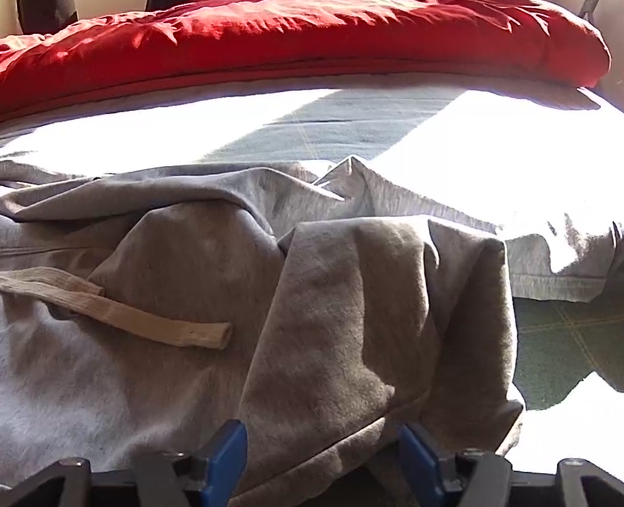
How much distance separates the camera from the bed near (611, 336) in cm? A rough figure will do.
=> 28 cm.
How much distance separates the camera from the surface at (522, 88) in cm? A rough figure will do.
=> 83 cm.
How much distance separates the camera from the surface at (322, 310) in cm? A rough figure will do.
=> 20 cm.
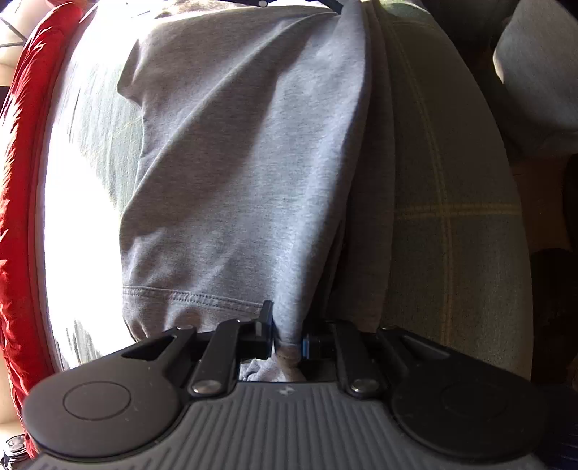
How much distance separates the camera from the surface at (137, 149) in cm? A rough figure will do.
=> 24 cm.
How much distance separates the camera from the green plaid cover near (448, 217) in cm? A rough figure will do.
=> 13 cm.
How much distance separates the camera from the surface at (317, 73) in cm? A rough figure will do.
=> 15 cm.
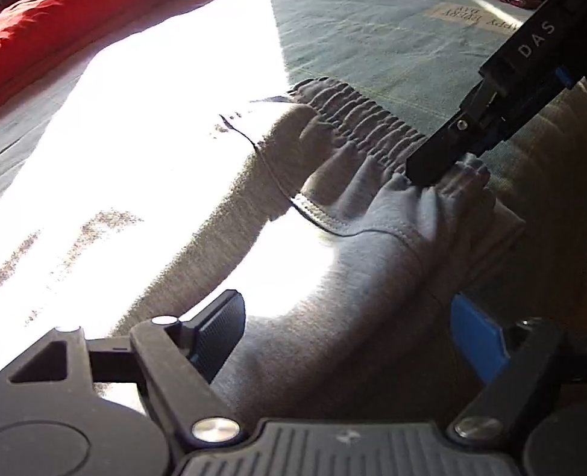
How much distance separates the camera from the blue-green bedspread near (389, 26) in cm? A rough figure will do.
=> 50 cm.
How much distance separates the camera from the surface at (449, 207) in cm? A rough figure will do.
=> 20 cm.
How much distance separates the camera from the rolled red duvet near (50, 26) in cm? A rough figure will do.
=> 71 cm.
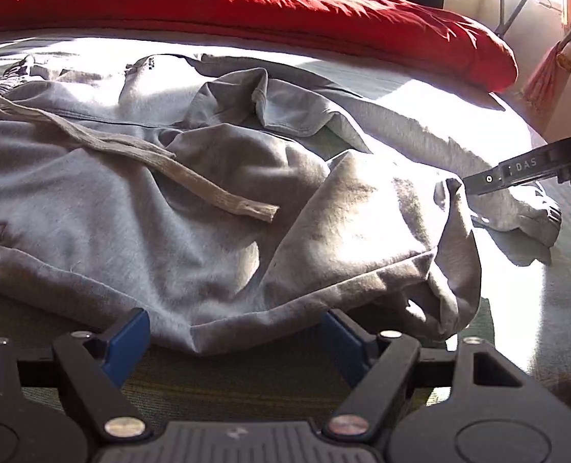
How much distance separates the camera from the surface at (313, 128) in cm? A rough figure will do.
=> 43 cm.
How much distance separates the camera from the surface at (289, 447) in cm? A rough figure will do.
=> 6 cm.
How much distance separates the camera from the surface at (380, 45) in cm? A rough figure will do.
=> 84 cm.
